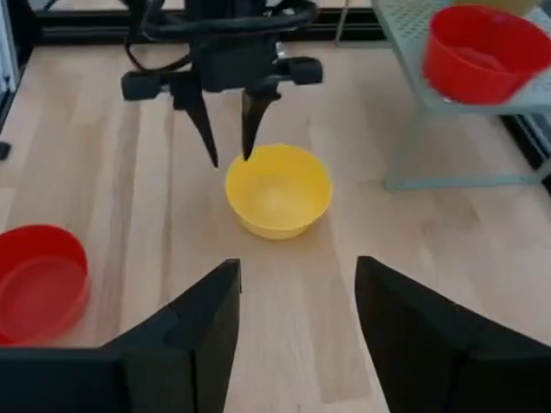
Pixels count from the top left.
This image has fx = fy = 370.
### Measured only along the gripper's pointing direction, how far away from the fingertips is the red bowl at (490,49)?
about 0.340 m

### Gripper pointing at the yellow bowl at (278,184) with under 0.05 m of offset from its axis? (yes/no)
no

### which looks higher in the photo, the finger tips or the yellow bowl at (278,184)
the yellow bowl at (278,184)

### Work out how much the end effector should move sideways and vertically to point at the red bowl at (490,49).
right by 0.242 m / up by 0.077 m

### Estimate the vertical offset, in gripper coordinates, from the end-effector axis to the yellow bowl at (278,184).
down by 0.077 m

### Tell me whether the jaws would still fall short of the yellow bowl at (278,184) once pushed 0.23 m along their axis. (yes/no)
yes

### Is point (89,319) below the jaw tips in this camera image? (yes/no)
yes

